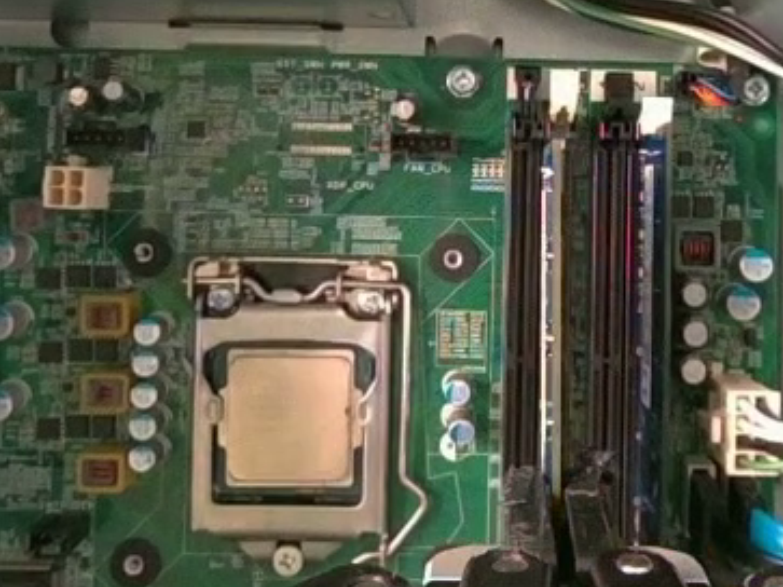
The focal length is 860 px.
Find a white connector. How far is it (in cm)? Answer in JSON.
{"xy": [736, 393], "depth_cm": 18.9}
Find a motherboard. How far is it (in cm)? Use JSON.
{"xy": [190, 329], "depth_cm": 20.6}
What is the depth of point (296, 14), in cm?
20.8
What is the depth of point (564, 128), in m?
0.197
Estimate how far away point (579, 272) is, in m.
0.200
